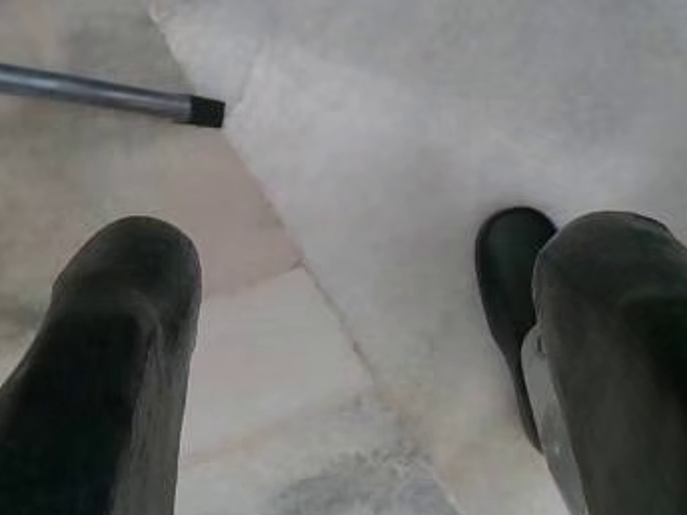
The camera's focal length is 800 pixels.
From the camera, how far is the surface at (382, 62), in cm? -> It's roughly 59 cm from the lens.
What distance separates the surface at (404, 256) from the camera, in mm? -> 605 mm.
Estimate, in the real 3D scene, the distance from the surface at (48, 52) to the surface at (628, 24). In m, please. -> ~0.43 m
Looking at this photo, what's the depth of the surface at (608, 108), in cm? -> Maybe 58 cm.
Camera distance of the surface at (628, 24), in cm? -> Somewhere near 57 cm.
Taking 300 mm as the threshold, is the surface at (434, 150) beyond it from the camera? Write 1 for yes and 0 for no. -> 1
